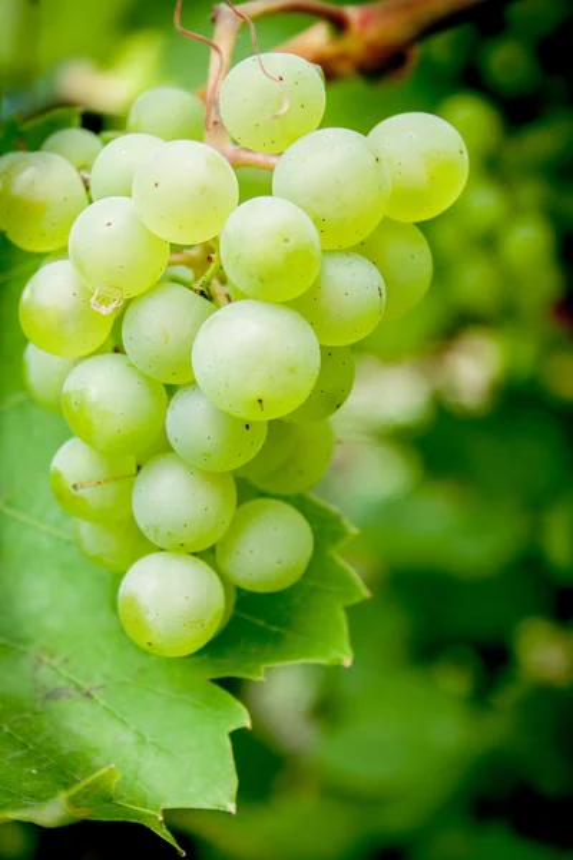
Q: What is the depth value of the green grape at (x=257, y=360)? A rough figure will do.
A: I'd estimate 19 cm.
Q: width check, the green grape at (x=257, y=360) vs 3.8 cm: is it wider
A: no
